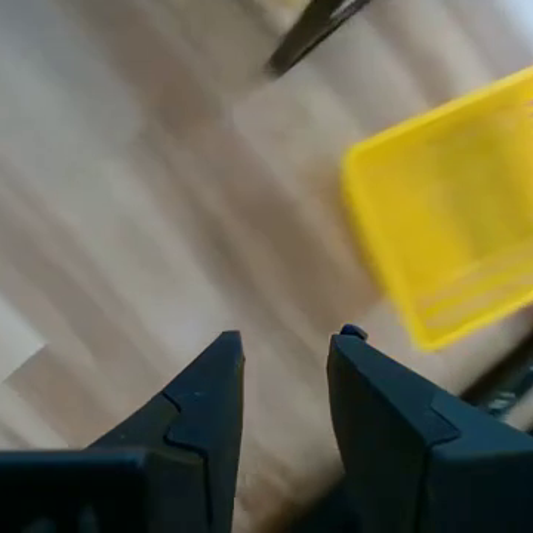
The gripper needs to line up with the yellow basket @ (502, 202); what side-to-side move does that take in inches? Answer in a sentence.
Centering the tool tip on the yellow basket @ (502, 202) calls for a sideways translation of 6 inches to the right.
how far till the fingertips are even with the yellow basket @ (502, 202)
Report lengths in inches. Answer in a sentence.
In the gripper's forward direction, the gap from the tips to the yellow basket @ (502, 202) measures 8 inches.
